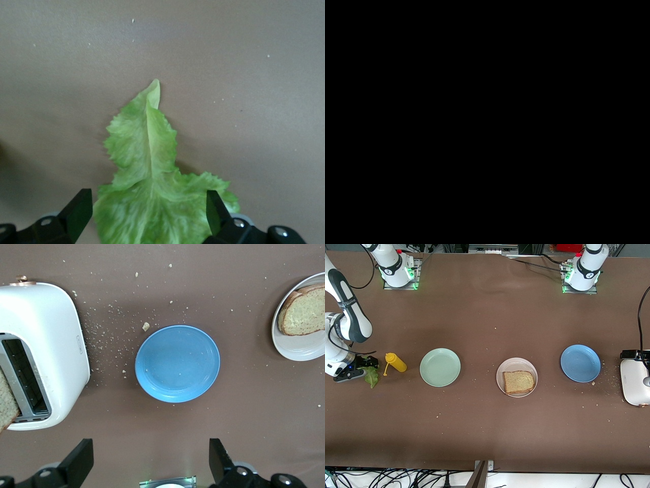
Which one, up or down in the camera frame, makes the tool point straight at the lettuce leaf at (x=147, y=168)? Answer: up
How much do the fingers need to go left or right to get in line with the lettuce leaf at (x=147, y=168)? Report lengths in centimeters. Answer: left: 0.2
